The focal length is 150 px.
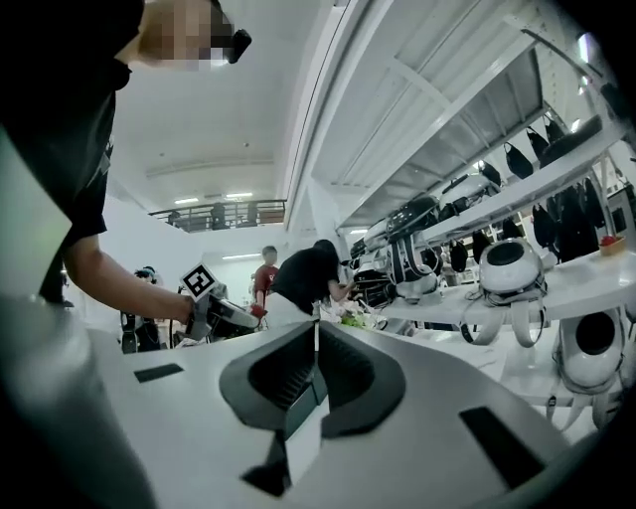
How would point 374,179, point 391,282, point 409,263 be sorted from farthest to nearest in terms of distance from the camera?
point 374,179, point 391,282, point 409,263

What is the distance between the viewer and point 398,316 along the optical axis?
0.862 metres

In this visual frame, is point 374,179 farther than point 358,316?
Yes

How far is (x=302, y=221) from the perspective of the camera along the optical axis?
3.282m

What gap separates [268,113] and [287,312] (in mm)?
4693

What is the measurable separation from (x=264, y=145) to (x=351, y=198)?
12.126ft

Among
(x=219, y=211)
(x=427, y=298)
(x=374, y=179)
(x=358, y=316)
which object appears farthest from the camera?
(x=219, y=211)

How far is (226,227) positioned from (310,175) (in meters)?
3.320

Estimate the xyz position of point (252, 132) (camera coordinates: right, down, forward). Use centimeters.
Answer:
(-192.0, -348.3, 356.7)

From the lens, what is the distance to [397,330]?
113.2 cm

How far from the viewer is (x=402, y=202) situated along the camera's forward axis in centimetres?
125.5

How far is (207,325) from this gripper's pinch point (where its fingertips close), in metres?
0.280

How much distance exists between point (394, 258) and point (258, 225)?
3.890 metres

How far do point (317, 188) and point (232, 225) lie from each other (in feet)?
10.887

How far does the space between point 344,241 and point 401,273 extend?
2.913 feet

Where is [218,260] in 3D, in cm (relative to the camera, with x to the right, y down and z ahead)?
(-310.3, 31.5, 417.9)

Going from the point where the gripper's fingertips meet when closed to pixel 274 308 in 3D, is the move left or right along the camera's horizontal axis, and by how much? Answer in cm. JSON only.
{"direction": "left", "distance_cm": 25.7}

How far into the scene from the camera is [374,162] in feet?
6.723

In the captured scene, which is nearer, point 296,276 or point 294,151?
point 296,276

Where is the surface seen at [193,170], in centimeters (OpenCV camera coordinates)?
(-441.5, -284.6, 405.0)

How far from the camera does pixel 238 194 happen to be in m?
5.938

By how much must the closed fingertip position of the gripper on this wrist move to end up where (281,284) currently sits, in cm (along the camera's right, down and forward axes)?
(-22.0, 15.9, 80.8)

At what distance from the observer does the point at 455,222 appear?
49.2 cm

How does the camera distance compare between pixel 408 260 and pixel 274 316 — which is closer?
pixel 408 260

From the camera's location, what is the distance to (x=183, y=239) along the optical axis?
2031mm

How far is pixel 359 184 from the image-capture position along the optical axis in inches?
102.15

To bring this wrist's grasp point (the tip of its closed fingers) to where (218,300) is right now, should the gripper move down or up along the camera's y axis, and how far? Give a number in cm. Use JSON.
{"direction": "down", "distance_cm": 5.1}
